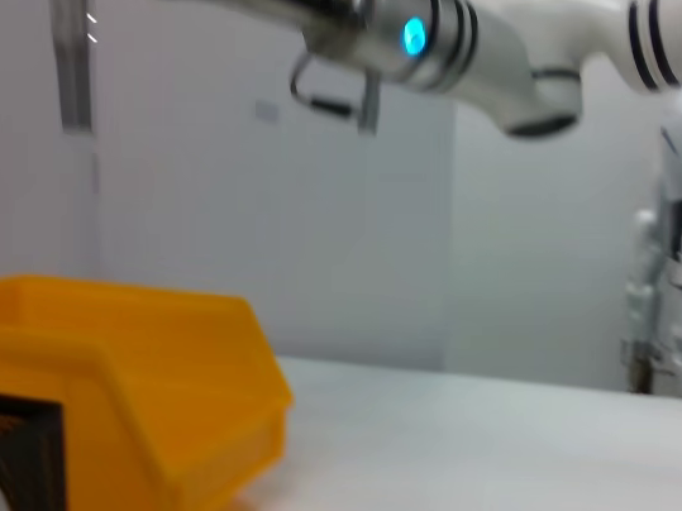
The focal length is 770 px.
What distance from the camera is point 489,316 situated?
7.860 ft

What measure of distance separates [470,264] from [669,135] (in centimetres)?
69.9

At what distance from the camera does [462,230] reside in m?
2.379

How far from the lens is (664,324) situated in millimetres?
2135

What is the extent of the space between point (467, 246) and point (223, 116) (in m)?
1.636

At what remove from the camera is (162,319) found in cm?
49.3

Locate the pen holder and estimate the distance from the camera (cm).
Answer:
[20,478], 27.6 cm

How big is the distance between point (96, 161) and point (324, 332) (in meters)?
0.317

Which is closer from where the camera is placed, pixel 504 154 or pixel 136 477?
pixel 136 477

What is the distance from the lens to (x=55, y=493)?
29.4cm

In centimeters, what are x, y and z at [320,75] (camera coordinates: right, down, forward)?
(-2.1, -18.8, 81.1)

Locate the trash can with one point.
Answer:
(123, 402)

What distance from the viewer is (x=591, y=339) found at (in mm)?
2357

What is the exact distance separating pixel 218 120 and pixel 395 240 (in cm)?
23.1

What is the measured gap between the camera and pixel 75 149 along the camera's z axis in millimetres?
816

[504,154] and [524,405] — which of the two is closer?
[524,405]

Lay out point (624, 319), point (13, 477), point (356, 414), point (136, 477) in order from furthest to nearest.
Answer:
point (624, 319) > point (356, 414) > point (136, 477) > point (13, 477)

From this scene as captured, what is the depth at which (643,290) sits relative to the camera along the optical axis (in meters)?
2.133

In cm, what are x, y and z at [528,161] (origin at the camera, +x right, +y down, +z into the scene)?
(56.0, -28.2, 233.4)
